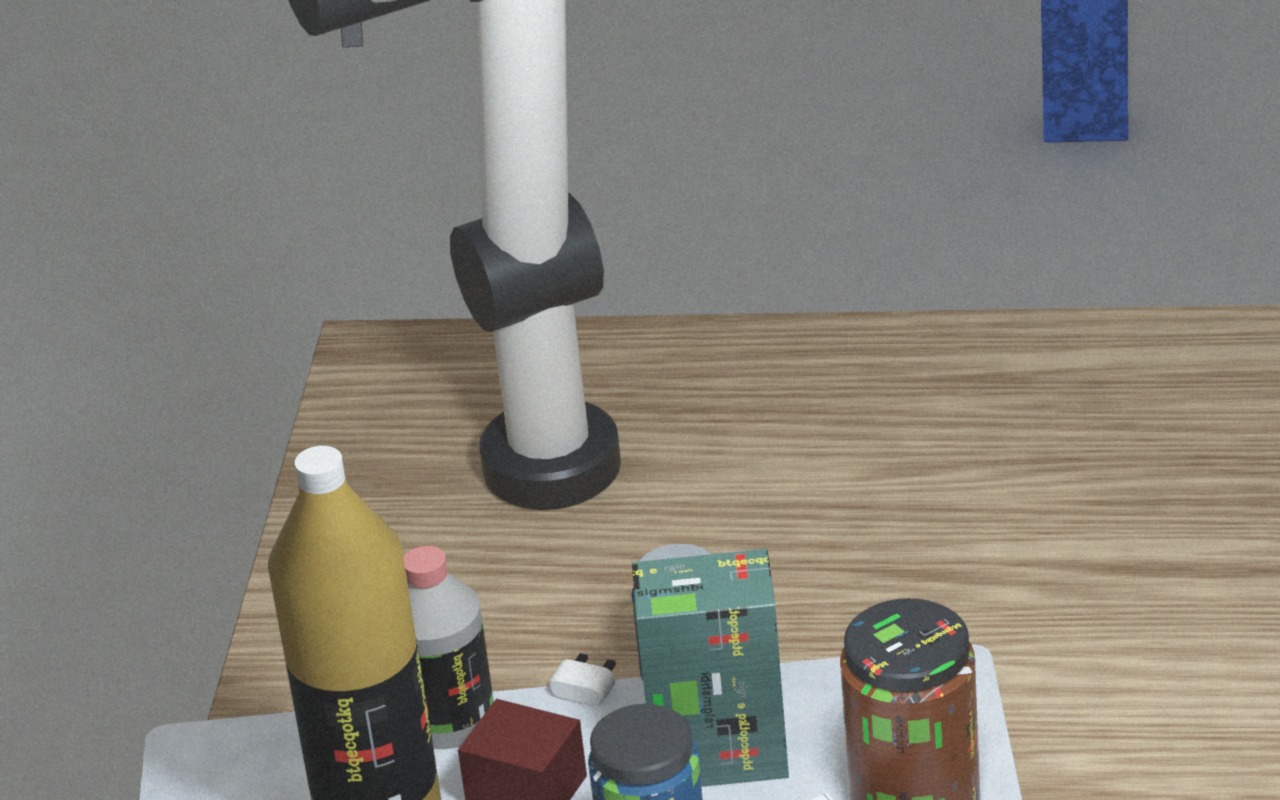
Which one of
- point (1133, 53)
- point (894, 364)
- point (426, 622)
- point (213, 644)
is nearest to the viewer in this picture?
point (426, 622)

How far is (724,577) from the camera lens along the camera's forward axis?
2362 millimetres

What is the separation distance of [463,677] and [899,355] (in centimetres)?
55.2

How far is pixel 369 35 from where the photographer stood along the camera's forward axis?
503.3 cm

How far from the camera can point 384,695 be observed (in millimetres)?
2310

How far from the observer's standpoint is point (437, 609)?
2422 millimetres

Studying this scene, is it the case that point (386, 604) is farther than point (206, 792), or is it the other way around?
point (206, 792)

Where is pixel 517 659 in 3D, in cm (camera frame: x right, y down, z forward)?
(-8.9, 18.9, 255.6)

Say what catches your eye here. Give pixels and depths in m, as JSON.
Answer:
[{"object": "jar", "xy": [644, 756], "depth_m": 2.261}, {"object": "charger", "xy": [583, 680], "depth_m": 2.497}]

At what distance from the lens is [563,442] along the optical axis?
8.818 ft

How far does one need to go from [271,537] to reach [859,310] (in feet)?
5.799

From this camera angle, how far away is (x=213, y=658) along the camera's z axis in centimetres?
391.5

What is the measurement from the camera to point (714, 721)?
94.09 inches

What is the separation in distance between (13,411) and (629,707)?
7.176 feet

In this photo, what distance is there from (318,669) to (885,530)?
533mm

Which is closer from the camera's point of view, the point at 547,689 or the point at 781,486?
the point at 547,689

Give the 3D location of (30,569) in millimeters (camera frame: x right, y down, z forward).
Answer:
(-707, 197, 4077)

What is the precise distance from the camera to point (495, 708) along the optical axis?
7.974ft
